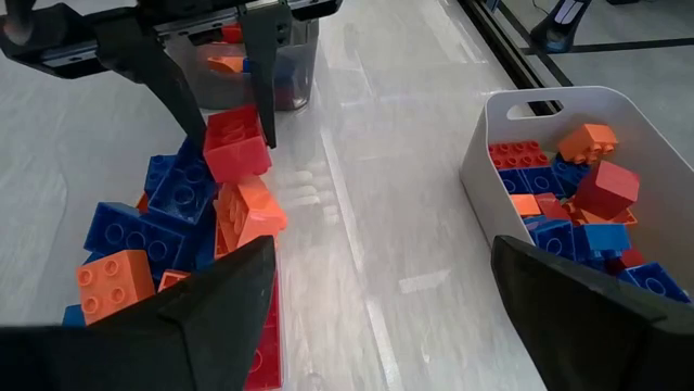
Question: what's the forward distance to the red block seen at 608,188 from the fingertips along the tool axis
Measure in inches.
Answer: 6.3

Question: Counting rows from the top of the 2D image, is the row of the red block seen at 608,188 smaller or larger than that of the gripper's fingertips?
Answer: smaller

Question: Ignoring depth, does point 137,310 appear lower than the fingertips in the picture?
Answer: yes

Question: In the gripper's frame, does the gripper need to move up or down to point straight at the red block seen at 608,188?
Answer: down

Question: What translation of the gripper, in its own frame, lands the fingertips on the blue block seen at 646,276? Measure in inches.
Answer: right: 8.0 / down: 3.4 / forward: 4.7

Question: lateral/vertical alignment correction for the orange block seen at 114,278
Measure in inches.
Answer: left: 5.6 / down: 2.3

